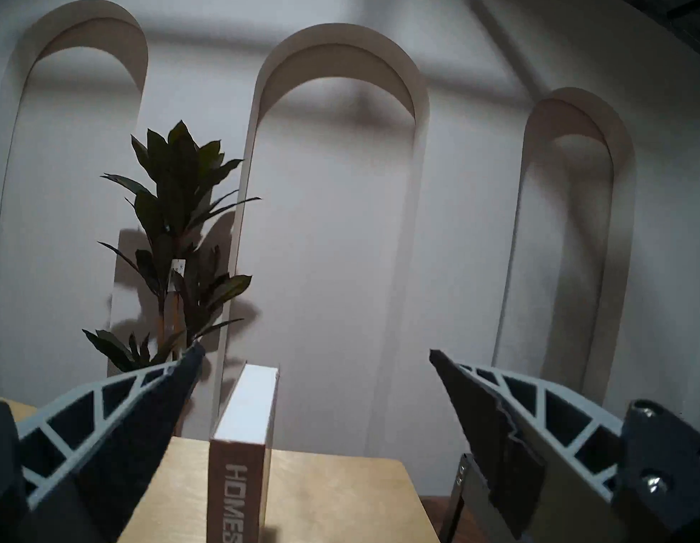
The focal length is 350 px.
For this image, determine the depth of the book located at x=240, y=482.
23 cm
What distance separates the spot at pixel x=489, y=353 from the book located at x=240, y=482?
165 cm
Report the depth value at the spot at pixel x=306, y=303.
172 cm
Estimate the camera's range to the spot at pixel x=414, y=245.
159 cm
how far away is the spot at pixel x=489, y=353 from the camera in this shot
168 cm
Estimate the camera's range to the spot at pixel x=233, y=378.
169 cm
Report the depth value at the spot at pixel x=263, y=233.
166 cm
